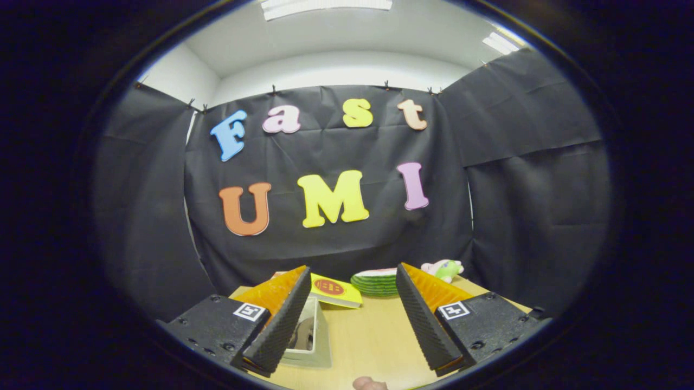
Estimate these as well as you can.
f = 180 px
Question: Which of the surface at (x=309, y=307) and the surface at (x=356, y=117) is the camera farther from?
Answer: surface at (x=356, y=117)

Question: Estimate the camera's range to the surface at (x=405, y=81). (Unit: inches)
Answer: 39.5

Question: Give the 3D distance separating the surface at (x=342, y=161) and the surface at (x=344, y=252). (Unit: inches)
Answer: 22.0

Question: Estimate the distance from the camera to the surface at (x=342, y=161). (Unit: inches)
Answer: 36.8

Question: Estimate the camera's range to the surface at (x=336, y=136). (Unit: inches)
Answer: 37.2

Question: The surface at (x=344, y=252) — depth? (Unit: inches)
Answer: 33.7

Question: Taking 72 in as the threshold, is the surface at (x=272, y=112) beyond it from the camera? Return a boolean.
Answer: False

